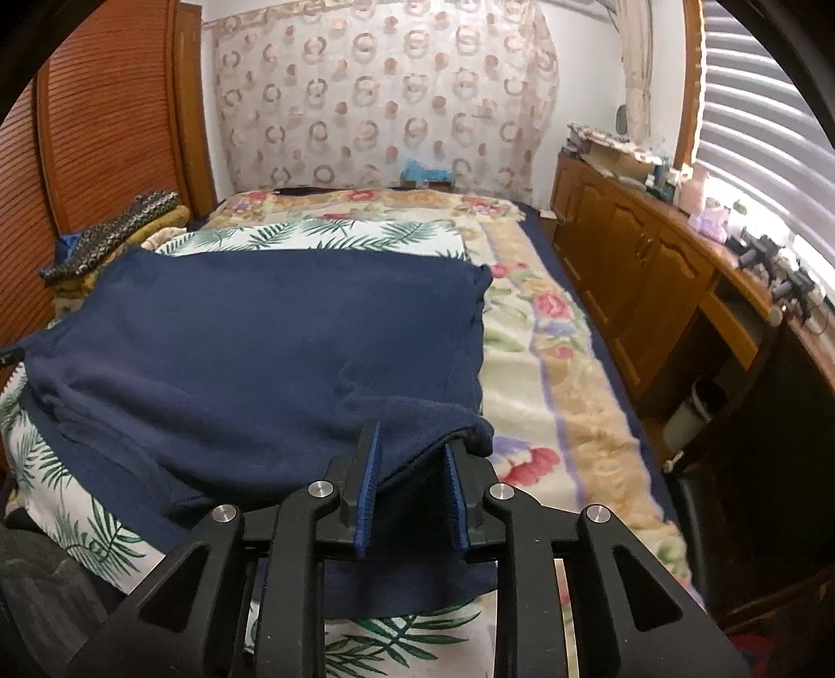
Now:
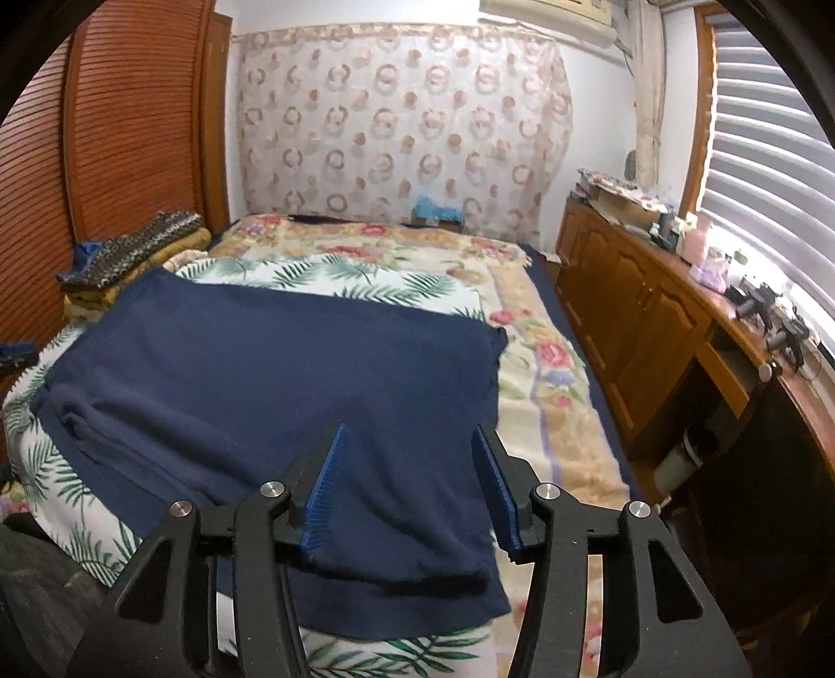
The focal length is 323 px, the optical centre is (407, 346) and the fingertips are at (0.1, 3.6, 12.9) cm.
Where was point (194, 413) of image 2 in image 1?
[165, 381]
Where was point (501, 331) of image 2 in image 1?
[485, 269]
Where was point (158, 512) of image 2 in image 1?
[128, 485]
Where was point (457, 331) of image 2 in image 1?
[436, 271]
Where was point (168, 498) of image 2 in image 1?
[135, 470]
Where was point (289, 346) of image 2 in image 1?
[260, 301]
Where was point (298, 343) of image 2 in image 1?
[268, 298]
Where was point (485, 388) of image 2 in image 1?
[467, 325]
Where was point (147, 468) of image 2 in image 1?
[117, 440]
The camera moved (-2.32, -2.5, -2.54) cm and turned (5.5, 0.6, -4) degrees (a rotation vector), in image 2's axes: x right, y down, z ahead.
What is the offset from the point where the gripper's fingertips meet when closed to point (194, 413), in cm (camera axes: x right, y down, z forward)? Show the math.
Match in image 1: (165, 381)
Lens distortion: too large to triangulate
Estimated depth ≈ 23.2 cm
Right of the camera ≈ -18.6 cm
Down from the camera ≈ 5.9 cm
From the fingertips = (right, down, depth) − fingertips = (-18.6, 5.9, 23.2) − (0.1, 3.6, 12.9) = (-18.7, 2.3, 10.3) cm
Between the fingers? no
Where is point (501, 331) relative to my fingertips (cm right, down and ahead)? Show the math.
Match in image 1: (485, 269)
Lens distortion: too large to triangulate
Estimated depth ≈ 33.9 cm
Right of the camera ≈ 10.2 cm
Down from the camera ≈ -1.5 cm
From the fingertips = (right, down, depth) − fingertips = (10.2, -1.5, 33.9) − (0.1, 3.6, 12.9) = (10.1, -5.1, 21.0) cm
Between the fingers? no
